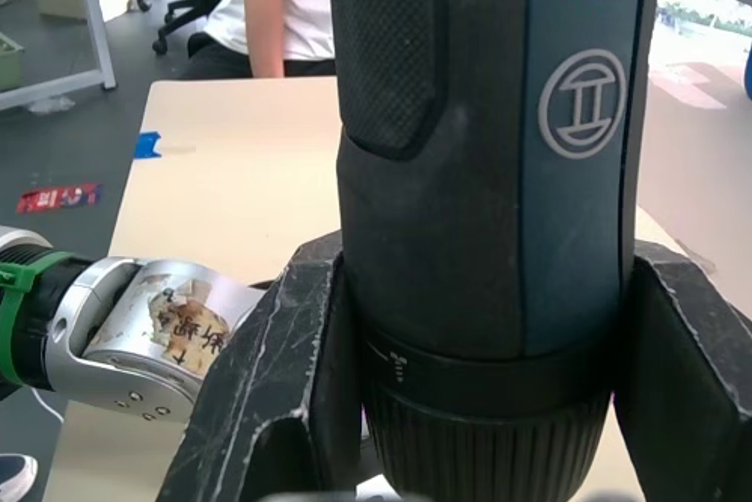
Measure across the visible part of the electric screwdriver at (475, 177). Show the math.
Physical span ≈ 3.4 cm
Endpoints: (338, 177), (635, 177)
Span in pixels = 635 - 338 = 297 px
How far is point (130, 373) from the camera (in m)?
0.208
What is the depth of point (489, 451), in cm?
7.4
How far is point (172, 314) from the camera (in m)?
0.222
